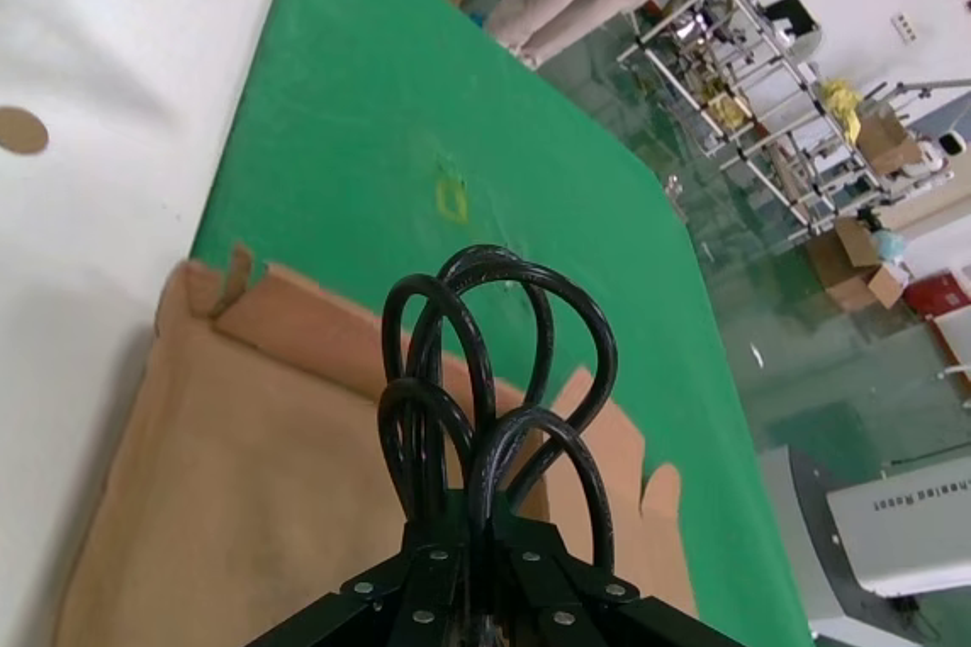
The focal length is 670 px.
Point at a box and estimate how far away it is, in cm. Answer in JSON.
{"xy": [844, 258], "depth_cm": 479.3}
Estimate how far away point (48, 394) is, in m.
0.26
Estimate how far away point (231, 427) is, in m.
0.29
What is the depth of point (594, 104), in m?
3.57
